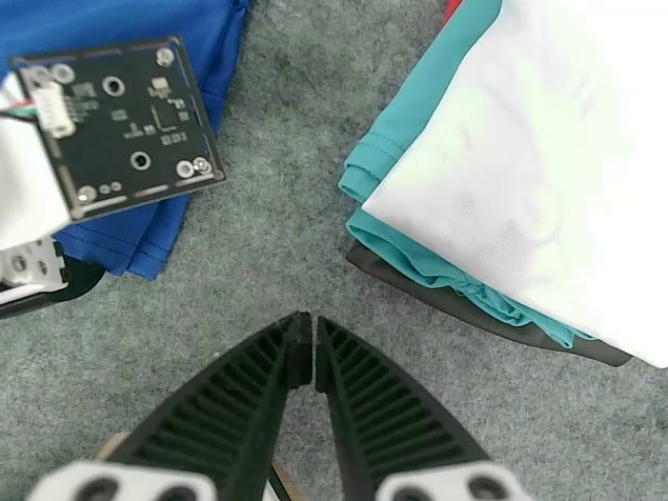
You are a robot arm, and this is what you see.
Along the camera's viewing axis, point <230, 117> is 10 in out.
The camera sees point <388, 191> at a depth of 8 in.
The distance from point <388, 191> to point <456, 356> is 5 in.
Point <222, 317> is farther from the camera than point <522, 129> by 2 in.
The scene depth at point <337, 143> is 10 in.
